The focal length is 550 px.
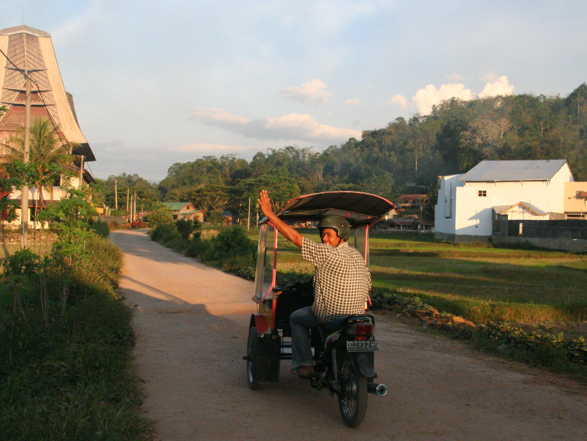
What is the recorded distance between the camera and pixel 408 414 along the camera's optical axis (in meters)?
4.76

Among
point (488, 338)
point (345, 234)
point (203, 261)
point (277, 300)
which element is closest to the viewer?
point (345, 234)

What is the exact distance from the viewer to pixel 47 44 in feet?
205

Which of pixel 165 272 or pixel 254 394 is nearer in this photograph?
pixel 254 394

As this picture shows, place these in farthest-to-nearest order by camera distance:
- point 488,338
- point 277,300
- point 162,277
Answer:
1. point 162,277
2. point 488,338
3. point 277,300

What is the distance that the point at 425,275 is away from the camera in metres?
19.5

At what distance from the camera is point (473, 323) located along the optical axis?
31.3 ft

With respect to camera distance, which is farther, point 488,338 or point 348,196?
point 488,338

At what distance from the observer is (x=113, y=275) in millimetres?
14350

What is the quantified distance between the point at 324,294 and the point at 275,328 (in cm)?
111

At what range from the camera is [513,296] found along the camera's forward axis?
13959mm

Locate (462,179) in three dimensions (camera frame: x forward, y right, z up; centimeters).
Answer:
(5379, 1672, 406)

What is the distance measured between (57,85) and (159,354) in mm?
64326

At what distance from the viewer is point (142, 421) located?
4217 millimetres

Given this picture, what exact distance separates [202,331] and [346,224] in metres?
4.43

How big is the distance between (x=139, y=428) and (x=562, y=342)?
229 inches

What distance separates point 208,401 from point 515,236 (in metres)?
42.8

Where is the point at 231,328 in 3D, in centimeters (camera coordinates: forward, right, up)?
(903, -100, -176)

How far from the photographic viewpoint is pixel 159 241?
132 ft

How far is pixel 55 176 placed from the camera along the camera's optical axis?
9001mm

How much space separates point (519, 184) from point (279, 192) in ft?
109

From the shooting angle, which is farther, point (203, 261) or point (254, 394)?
point (203, 261)

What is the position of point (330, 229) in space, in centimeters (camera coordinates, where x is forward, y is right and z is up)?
(493, 34, -8)
